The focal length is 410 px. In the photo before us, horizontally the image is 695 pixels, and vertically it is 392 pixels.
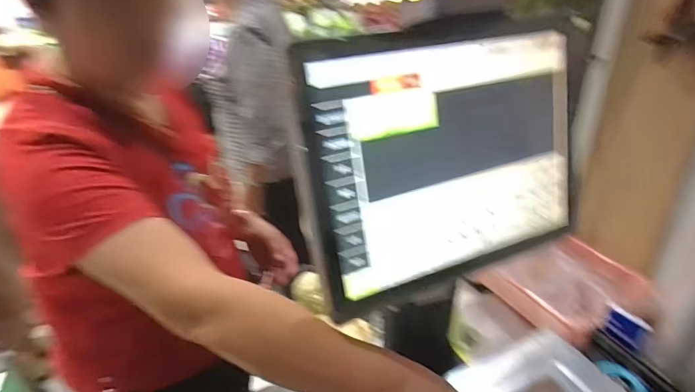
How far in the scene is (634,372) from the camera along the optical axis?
64.7 cm

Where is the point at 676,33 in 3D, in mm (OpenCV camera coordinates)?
(578, -286, 715)

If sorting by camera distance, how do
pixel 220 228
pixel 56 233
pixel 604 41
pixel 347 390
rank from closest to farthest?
pixel 347 390, pixel 56 233, pixel 220 228, pixel 604 41

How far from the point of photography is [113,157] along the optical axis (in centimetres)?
51.9

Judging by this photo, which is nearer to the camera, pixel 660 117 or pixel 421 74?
pixel 421 74

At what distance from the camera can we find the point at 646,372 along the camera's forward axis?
0.631 metres

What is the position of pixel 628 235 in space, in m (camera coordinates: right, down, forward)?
(0.654, 0.092, 0.951)

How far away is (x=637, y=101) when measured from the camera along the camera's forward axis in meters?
0.826

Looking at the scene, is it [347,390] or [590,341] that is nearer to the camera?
[347,390]

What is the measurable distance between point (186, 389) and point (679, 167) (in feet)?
3.652

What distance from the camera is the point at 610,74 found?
85.6 centimetres

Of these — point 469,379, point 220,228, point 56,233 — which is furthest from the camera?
point 220,228

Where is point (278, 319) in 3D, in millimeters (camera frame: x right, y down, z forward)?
(-65, 117, 396)

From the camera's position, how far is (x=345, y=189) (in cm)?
39.9

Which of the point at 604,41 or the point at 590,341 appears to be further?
the point at 604,41

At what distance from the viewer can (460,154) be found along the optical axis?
50.5cm

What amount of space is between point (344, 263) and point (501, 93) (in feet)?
0.893

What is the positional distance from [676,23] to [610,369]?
1.960 feet

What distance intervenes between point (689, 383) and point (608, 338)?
0.233 metres

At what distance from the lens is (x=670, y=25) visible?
71.9 centimetres

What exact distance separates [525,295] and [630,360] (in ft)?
0.671

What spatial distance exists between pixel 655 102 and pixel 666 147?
94 millimetres

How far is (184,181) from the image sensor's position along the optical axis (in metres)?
0.706
